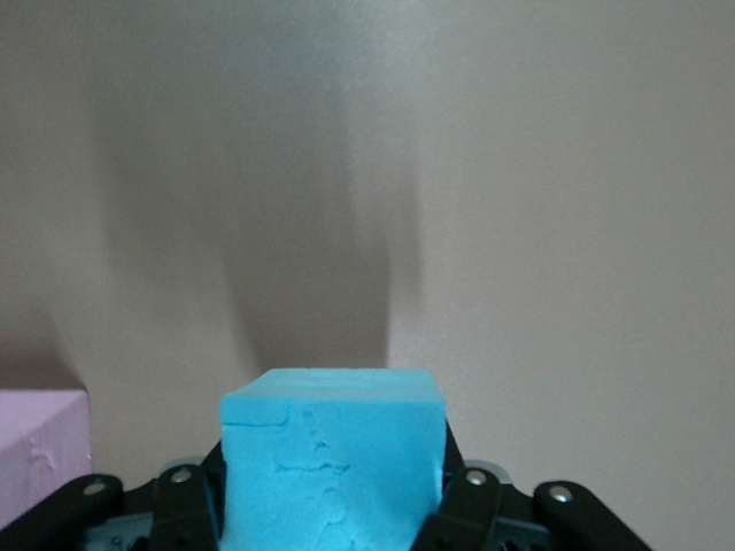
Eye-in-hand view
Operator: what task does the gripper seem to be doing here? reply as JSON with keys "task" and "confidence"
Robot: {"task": "gripping or handling a block", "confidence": "medium"}
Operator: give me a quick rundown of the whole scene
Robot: Close view of a plain grey-beige surface with soft, blurry shadows falling across it. At the bottom there's a light blue block with a creased, cracked face between black gripper parts with metal screws. Part of a pale pink-purple block shows in the lower left corner.
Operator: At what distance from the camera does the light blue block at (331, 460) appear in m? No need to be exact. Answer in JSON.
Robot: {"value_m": 0.12}
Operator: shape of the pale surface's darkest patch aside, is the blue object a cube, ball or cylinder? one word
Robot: Cube
